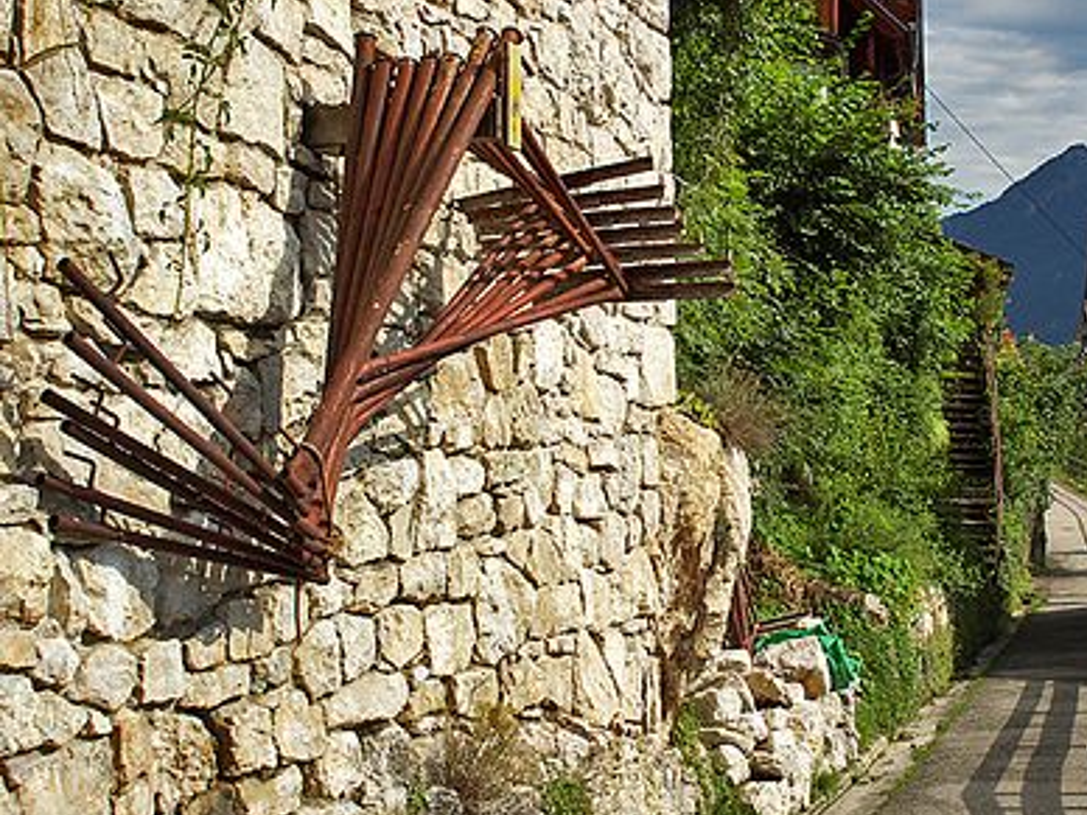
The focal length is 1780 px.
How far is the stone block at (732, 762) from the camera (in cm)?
778.1
